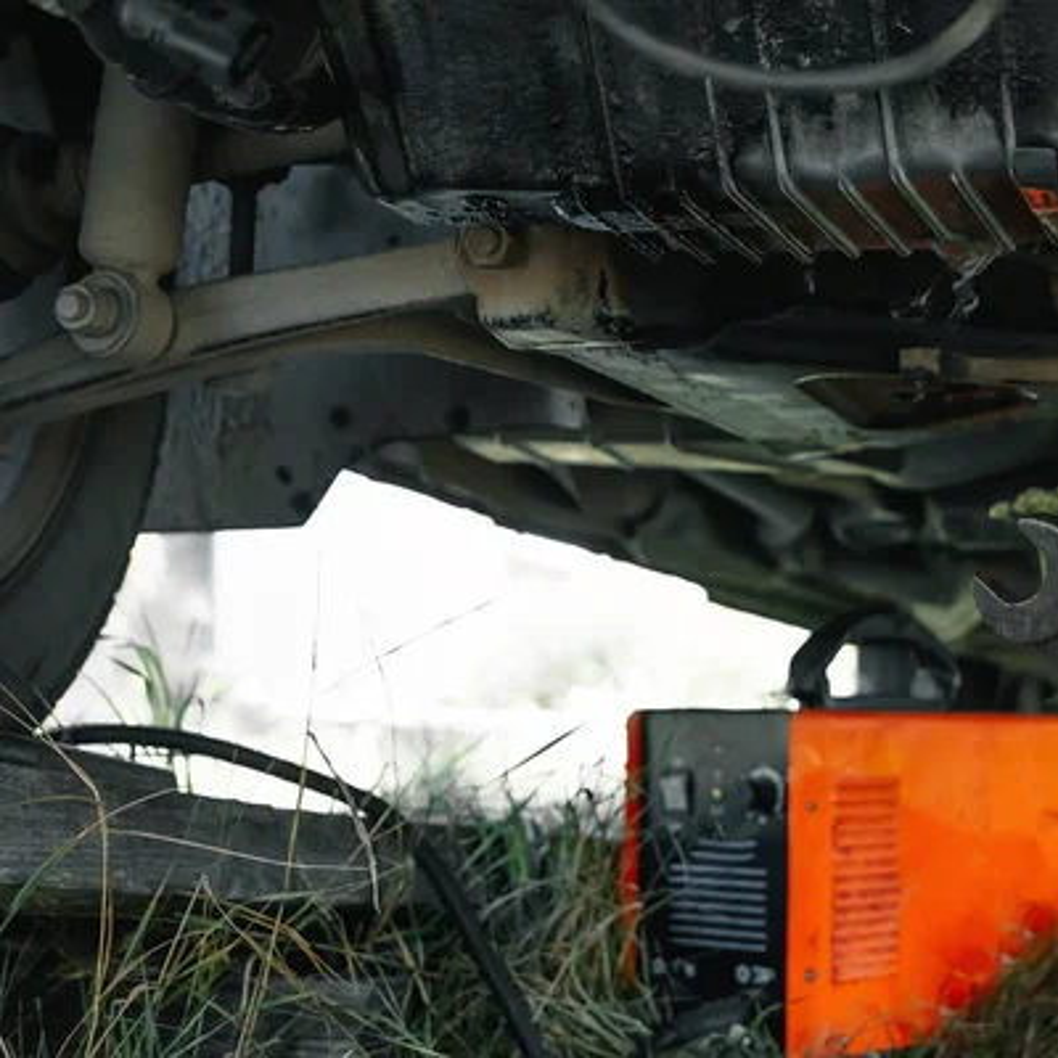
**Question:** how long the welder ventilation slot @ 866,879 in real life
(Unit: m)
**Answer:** I make the welder ventilation slot @ 866,879 about 0.12 m.

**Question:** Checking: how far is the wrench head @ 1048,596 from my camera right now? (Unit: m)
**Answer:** It's 1.43 m away.

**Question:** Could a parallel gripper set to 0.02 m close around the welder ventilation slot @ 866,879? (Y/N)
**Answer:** N.

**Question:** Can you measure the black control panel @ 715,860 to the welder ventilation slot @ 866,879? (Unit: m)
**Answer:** Around 0.09 m.

